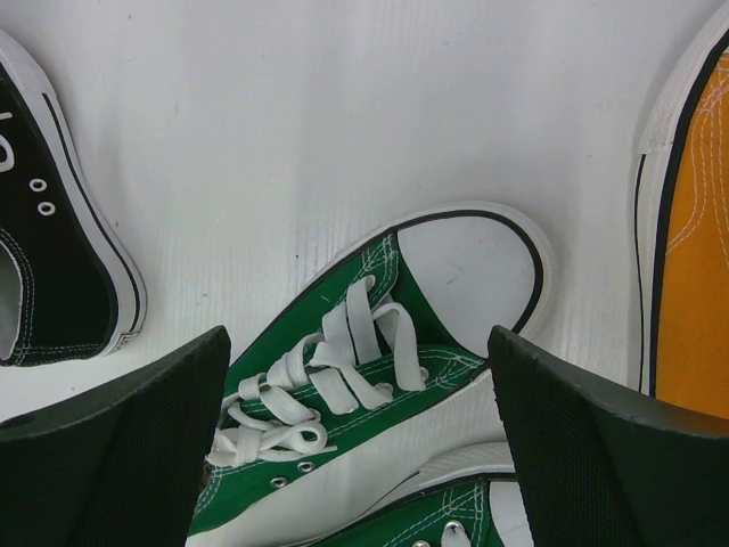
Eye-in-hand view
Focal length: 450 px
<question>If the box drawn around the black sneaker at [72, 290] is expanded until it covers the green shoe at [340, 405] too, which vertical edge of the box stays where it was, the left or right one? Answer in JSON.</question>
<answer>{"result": "left"}</answer>
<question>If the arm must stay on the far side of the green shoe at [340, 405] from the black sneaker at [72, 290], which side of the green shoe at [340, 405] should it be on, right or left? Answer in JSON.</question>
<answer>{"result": "right"}</answer>
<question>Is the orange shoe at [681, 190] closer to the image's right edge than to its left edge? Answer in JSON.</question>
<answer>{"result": "yes"}</answer>
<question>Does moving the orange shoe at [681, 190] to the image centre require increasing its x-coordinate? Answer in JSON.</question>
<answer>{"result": "no"}</answer>
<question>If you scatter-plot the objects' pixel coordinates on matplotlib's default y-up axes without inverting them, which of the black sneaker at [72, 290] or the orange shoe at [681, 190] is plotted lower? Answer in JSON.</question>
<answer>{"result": "the orange shoe"}</answer>
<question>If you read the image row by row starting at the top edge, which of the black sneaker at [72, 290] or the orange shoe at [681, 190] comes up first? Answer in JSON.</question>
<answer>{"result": "the orange shoe"}</answer>
